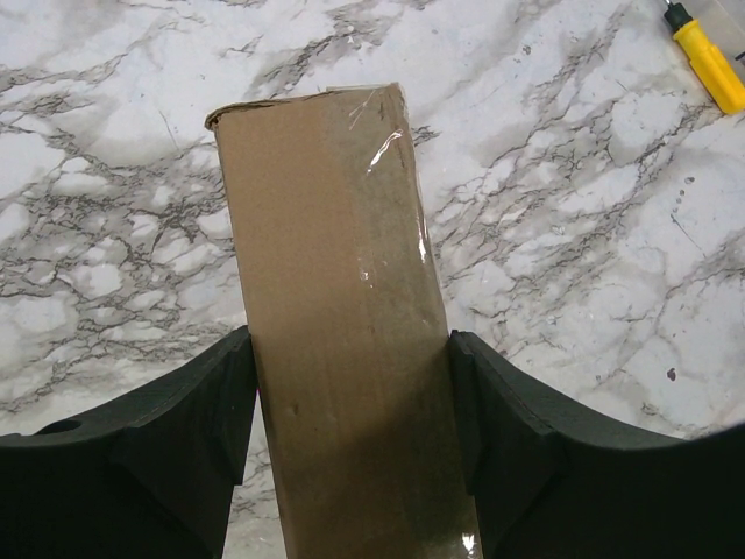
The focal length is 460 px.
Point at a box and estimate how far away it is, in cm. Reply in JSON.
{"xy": [347, 326], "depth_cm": 13.9}
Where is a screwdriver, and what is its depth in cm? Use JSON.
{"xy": [710, 64], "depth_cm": 36.0}
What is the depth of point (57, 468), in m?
0.053
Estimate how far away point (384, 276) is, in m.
0.142
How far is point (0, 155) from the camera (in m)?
0.304
